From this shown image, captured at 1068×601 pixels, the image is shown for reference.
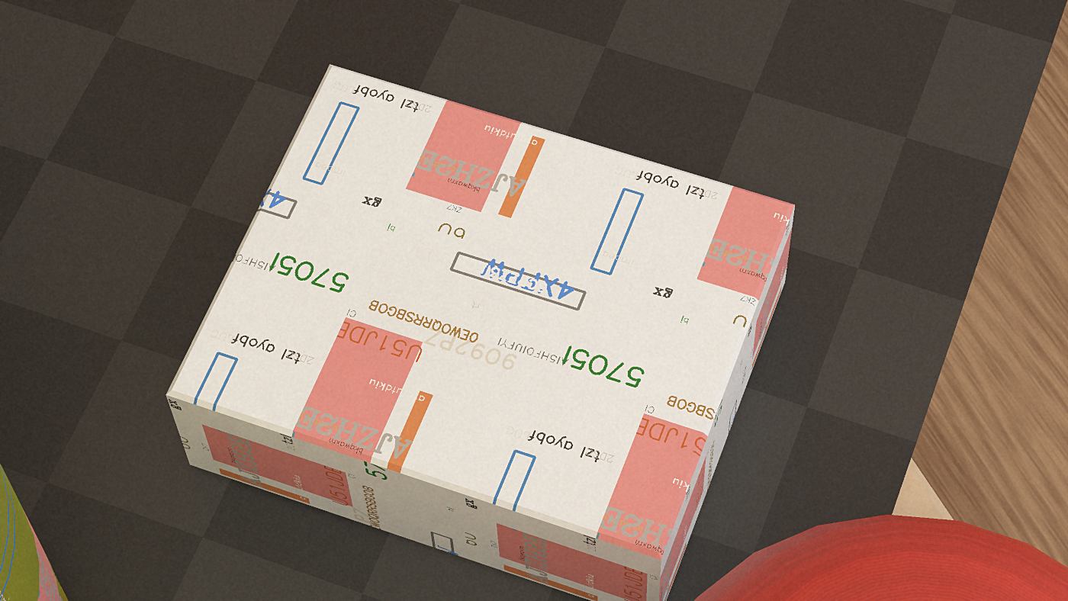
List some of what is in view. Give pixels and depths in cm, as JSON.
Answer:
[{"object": "box", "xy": [486, 338], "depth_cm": 40.2}]

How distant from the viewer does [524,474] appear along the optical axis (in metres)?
0.39

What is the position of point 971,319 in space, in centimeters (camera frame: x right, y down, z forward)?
(20.2, 0.9, 114.3)

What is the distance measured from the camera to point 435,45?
46.4 centimetres

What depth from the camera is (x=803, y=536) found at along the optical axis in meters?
0.35

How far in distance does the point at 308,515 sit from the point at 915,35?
146mm

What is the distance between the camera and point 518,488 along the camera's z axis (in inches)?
15.30

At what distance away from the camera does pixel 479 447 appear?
0.39 m

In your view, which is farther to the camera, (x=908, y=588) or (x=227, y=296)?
(x=227, y=296)

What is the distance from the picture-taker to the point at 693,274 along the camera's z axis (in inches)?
16.00

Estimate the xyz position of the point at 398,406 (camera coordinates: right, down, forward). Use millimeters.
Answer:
(-22, 17, 396)

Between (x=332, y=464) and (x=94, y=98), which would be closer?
(x=332, y=464)

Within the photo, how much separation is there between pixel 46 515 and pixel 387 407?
0.217ft

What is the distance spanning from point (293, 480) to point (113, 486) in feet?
0.11

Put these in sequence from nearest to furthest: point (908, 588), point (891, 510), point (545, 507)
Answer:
point (908, 588), point (545, 507), point (891, 510)

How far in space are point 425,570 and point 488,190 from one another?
6.4 centimetres

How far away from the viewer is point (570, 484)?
38.9 centimetres

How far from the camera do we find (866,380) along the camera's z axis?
428mm
